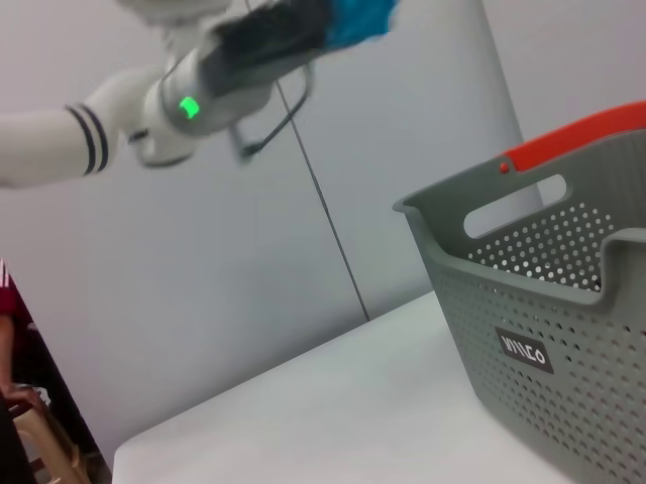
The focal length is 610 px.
### How far is pixel (591, 236) from where the picture was taken (mm)?
604

### How far is pixel (378, 274) from where the picture was taken (mm)?
881

### How far is pixel (147, 384) from where the picture was taken (mm)?
813

### How far is pixel (55, 336) from where the picture was taken (mm)?
782

### How far is pixel (253, 437) from where the picture was taken (mm)?
656

